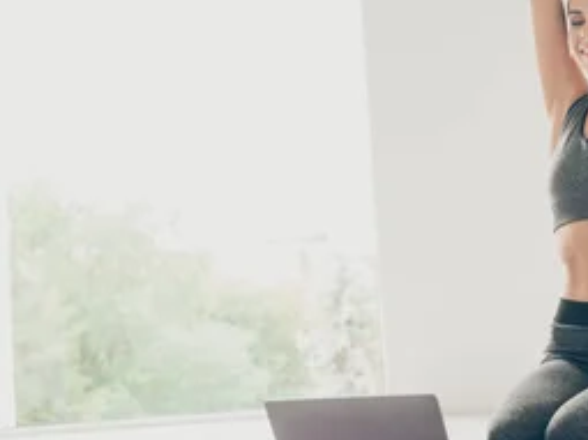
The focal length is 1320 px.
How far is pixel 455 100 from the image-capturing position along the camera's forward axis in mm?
4314

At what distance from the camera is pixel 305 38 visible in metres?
5.04

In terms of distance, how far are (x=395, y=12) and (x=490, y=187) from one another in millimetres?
671

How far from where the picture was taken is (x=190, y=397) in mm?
5225

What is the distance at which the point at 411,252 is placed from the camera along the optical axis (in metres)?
4.31

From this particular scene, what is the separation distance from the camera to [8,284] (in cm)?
497

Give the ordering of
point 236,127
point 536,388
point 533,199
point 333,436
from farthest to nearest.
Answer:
point 236,127
point 533,199
point 536,388
point 333,436

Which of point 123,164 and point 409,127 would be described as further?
point 123,164

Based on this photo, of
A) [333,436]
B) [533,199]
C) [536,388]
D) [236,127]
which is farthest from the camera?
[236,127]

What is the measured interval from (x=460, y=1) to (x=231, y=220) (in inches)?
57.9

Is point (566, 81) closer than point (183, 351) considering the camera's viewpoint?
Yes

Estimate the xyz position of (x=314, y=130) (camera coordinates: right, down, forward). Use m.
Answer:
(0.08, -0.34, 5.00)

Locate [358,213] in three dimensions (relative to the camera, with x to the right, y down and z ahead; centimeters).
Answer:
(23, -2, 473)

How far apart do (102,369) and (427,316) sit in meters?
1.76

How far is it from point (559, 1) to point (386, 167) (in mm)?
1697

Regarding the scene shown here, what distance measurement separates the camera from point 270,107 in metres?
5.23

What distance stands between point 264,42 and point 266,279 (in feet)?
3.08

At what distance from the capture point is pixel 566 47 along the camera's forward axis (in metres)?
2.73

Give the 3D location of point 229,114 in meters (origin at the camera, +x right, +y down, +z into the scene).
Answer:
(-0.26, -0.43, 5.37)

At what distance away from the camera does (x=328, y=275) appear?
497cm

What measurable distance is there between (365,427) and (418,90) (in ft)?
8.70

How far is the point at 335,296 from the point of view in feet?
16.1

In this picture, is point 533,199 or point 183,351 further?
point 183,351
